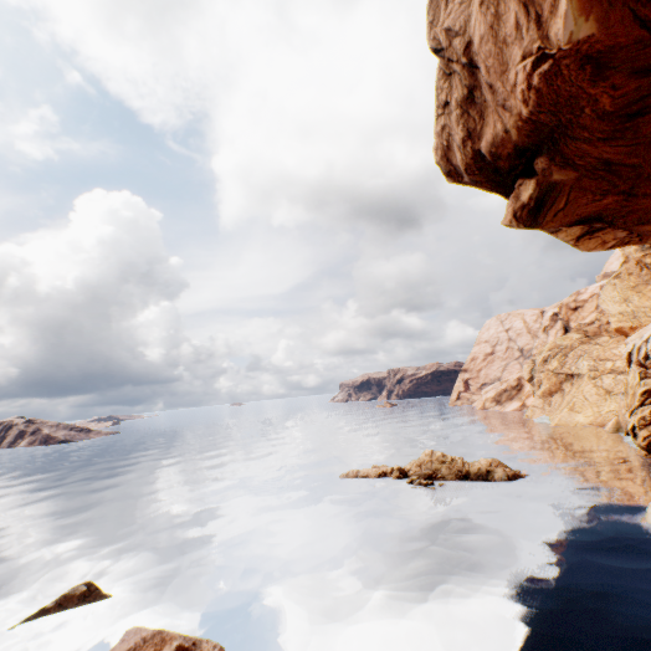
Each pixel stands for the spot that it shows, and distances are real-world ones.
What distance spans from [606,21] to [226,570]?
29164 mm

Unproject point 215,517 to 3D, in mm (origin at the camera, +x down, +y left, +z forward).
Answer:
(16102, 9263, 31816)

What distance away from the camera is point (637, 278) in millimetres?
65792

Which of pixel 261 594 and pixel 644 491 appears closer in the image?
pixel 261 594

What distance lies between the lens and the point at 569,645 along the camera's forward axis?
1376cm

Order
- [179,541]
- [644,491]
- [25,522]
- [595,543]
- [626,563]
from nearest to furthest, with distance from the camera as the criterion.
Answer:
1. [626,563]
2. [595,543]
3. [179,541]
4. [644,491]
5. [25,522]

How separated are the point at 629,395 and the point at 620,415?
13123 mm

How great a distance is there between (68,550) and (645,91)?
40.5 m

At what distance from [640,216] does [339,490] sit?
1181 inches

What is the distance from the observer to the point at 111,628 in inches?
659

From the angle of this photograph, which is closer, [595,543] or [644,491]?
[595,543]

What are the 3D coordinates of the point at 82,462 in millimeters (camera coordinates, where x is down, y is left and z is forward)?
(26831, 47319, 73340)

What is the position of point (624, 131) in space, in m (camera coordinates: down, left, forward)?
(-7.59, -11.72, 16.81)

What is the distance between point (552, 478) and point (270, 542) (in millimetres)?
24842

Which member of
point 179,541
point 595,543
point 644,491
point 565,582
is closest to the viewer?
point 565,582

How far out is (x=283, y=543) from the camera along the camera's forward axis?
25028 mm

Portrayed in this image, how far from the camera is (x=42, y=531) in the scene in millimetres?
32041

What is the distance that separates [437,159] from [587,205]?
1021 centimetres

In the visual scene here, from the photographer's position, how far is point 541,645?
45.4 ft

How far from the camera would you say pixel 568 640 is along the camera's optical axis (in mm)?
14018

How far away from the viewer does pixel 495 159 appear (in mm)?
22185

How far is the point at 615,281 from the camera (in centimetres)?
7069

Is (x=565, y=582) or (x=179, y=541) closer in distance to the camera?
(x=565, y=582)
